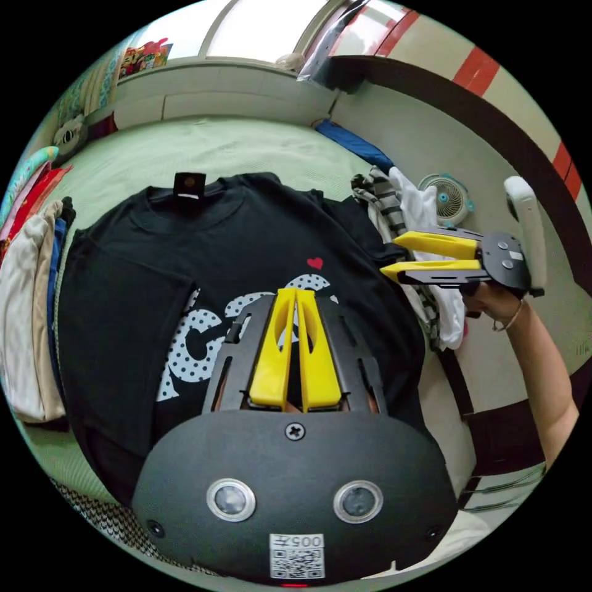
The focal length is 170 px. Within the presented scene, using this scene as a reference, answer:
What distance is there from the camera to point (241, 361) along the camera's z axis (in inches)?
2.91

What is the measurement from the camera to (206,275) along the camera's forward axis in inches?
8.93

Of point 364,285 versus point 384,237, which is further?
point 384,237

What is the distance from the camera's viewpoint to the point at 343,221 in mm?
341

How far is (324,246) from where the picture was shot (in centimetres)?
30.8

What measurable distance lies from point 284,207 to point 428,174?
1223 millimetres

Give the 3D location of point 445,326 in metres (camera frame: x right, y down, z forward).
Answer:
(0.312, 0.054, 0.286)

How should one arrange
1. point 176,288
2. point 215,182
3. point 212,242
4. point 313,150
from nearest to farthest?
point 176,288 < point 212,242 < point 215,182 < point 313,150

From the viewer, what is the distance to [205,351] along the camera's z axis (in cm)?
18.5

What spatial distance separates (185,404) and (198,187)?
0.360 meters

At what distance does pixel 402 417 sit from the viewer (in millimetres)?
227

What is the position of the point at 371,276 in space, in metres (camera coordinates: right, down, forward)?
(0.131, -0.044, 0.293)

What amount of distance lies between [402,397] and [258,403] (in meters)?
0.294

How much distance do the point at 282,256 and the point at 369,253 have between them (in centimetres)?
17.1

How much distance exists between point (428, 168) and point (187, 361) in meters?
1.524

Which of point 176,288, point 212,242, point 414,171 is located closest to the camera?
point 176,288

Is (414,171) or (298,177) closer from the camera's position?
(298,177)

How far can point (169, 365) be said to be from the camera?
0.163m

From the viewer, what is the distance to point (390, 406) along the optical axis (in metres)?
0.224

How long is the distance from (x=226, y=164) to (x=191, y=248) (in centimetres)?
32.4

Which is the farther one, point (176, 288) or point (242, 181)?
point (242, 181)

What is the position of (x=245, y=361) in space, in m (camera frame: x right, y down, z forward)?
(-0.024, 0.027, 0.074)

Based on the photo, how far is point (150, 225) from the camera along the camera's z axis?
22.2 centimetres
